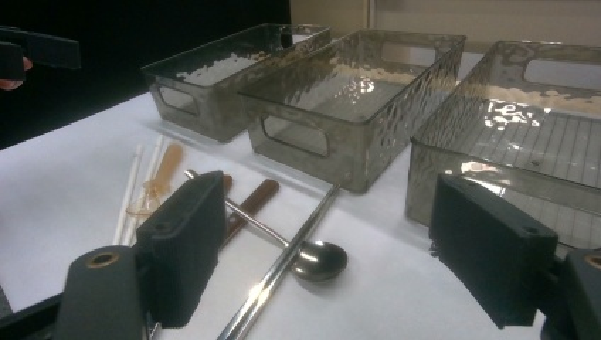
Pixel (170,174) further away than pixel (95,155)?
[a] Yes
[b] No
b
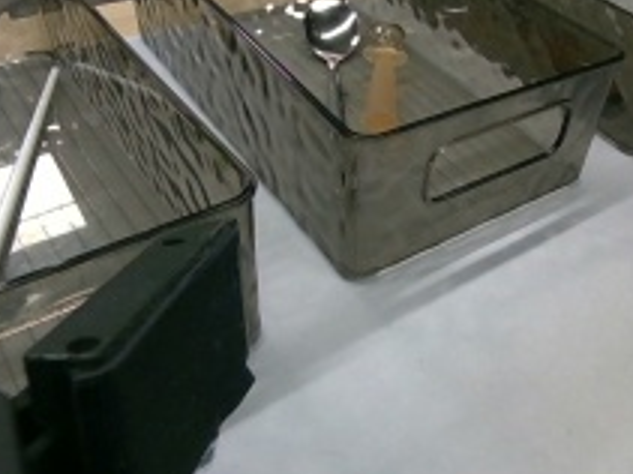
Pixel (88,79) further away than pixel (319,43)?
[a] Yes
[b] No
b
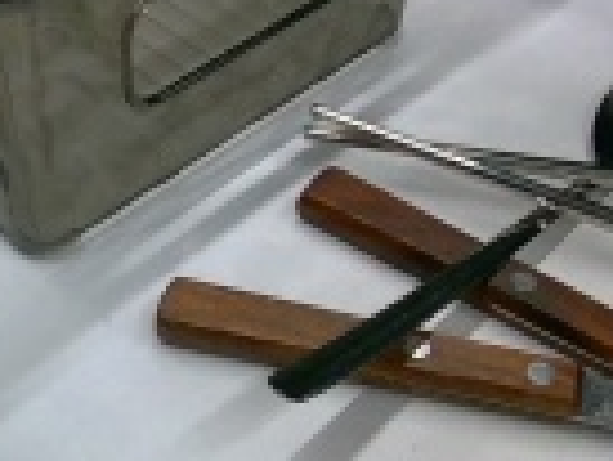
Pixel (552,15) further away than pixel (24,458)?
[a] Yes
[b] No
a
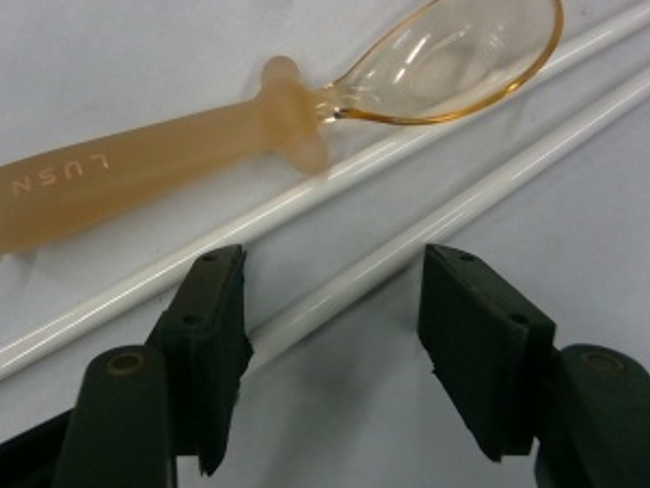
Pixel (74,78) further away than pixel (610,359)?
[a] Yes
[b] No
a
